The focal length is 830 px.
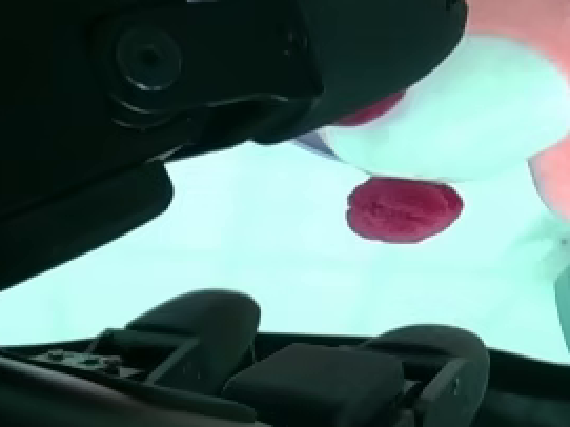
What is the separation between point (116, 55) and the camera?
87 mm

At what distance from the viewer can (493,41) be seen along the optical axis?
20.1 cm

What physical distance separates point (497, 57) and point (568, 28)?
0.062 ft

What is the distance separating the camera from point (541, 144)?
8.84 inches

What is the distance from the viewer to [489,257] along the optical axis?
472mm

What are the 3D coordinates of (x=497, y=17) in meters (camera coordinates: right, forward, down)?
(0.051, 0.201, -0.047)

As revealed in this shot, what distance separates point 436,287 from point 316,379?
0.39 m

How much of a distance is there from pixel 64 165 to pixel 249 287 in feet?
1.33

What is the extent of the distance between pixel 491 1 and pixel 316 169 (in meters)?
0.20

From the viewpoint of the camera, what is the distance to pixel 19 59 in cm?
8.2

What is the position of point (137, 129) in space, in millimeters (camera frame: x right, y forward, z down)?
(-15, 89, -9)

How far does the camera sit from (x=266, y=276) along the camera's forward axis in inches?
18.85

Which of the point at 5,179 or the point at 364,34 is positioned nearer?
the point at 5,179

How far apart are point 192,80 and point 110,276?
394 mm

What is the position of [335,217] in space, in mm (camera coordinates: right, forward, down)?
(27, 434, 3)

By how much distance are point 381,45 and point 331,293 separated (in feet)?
1.28

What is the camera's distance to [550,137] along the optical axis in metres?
0.22

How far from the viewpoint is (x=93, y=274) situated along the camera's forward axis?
468mm

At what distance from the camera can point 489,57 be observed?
201 mm
